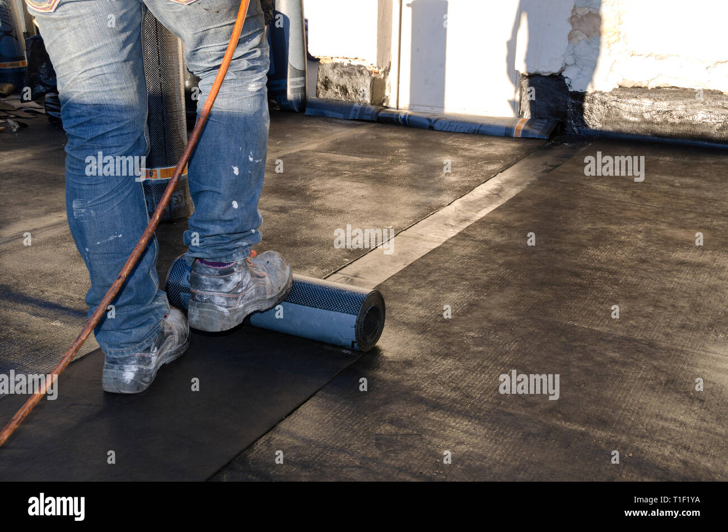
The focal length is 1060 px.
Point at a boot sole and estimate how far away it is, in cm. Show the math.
Pixel: (230, 315)
Edges: (189, 323), (288, 295)
Span in pixels = √((288 - 189)² + (323 - 295)²) = 103 px
Actual span ≈ 24.9 cm
Depth = focal length · actual span / span in pixels = 1060 · 24.9 / 103 = 256.3 cm
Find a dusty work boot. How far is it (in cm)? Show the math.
Pixel: (236, 289)
Edges: (188, 310), (290, 268)
Span in pixels = √((290 - 188)² + (310 - 268)²) = 110 px
Actual span ≈ 26.9 cm
Depth = focal length · actual span / span in pixels = 1060 · 26.9 / 110 = 259.2 cm
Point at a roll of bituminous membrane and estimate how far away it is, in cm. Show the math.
Pixel: (307, 310)
Edges: (165, 283), (383, 323)
Span in pixels = √((383 - 165)² + (323 - 283)²) = 222 px
Actual span ≈ 56.6 cm
Depth = focal length · actual span / span in pixels = 1060 · 56.6 / 222 = 270.3 cm
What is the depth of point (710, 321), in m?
2.912
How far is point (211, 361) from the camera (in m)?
2.650
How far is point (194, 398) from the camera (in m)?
2.498
